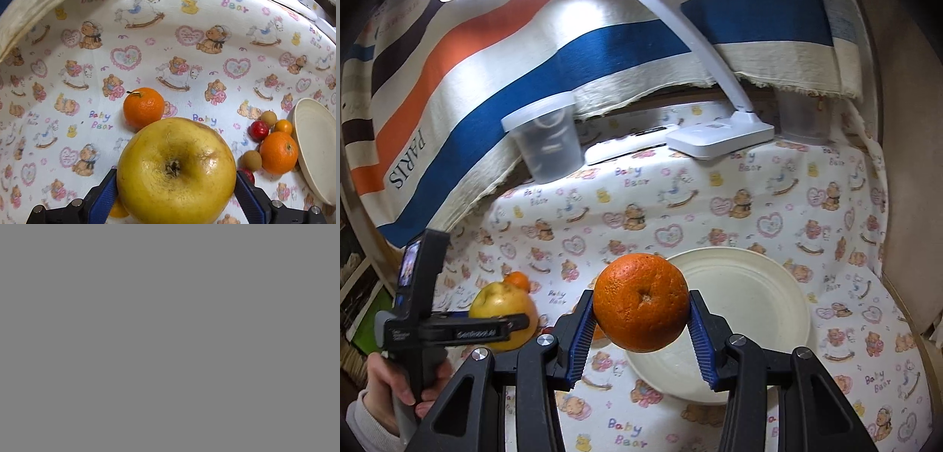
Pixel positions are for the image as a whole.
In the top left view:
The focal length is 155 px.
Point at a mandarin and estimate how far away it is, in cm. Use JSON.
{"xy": [143, 108], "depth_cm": 15.1}
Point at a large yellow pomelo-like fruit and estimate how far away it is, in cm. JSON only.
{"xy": [176, 177], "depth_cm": 8.1}
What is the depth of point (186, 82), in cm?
18.4
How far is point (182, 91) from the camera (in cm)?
18.9
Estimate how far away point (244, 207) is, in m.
0.083
